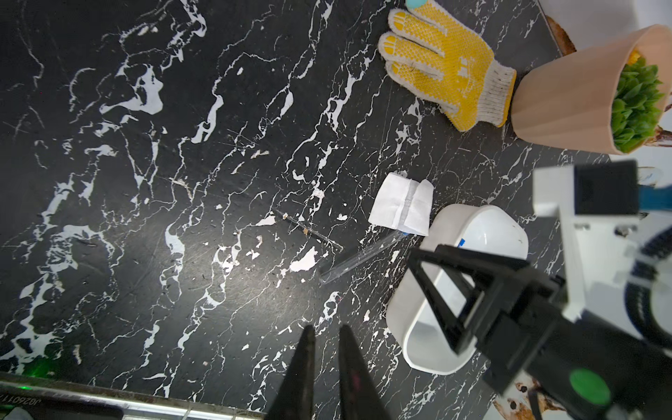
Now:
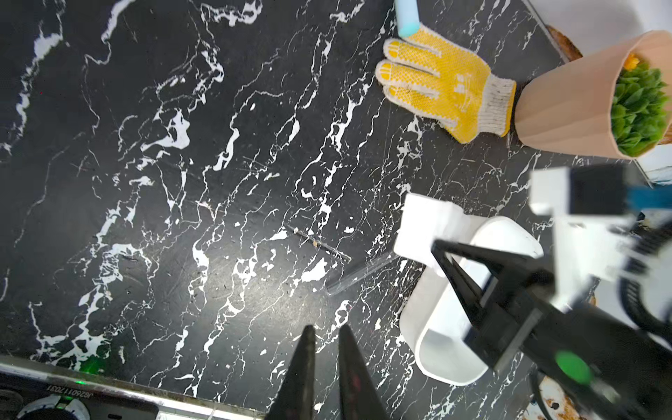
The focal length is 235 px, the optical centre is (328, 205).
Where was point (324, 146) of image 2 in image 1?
[320, 124]
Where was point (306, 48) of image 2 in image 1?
[304, 7]
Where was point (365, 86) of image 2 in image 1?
[367, 60]
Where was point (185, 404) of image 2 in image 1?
[155, 406]
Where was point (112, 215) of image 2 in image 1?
[63, 190]
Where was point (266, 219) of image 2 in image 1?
[252, 202]
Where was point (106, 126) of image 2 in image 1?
[53, 79]
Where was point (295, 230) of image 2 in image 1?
[284, 215]
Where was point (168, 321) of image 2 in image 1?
[135, 315]
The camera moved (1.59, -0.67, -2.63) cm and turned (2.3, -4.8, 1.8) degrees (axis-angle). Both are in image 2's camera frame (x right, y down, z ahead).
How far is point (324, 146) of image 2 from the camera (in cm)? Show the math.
In image 1: (320, 124)
Lens distortion: small
With the camera's turn undone = (320, 124) rotated by (-2.3, 4.8, -1.8) degrees = (337, 134)
Shift in x = 337 − 324 = 13 px
Pixels from centre = 337 − 328 = 9 px
Depth = (focal length × move right − pixels from centre × move ahead) ÷ shift = (235 × 1.59 − 9 × (-2.63)) ÷ 13 = (373.65 − (-23.67)) ÷ 13 = 397.32 ÷ 13 = 30.6 cm
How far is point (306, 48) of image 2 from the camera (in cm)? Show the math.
In image 1: (304, 7)
Lens distortion: small, but non-square pixels can throw off triangulation
Estimated depth ≈ 28.0 cm
